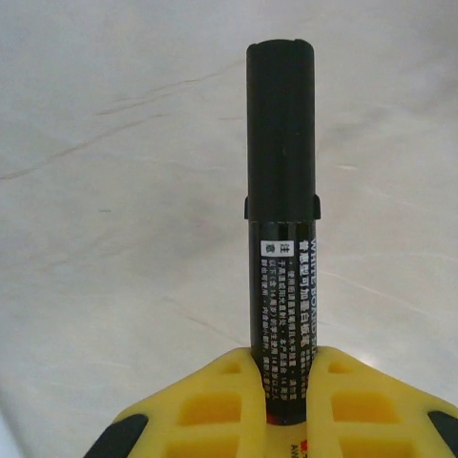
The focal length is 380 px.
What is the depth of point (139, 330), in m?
0.133
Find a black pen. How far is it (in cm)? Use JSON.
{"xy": [282, 202], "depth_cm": 7.7}
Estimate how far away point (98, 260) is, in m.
0.128
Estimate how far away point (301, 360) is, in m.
0.080
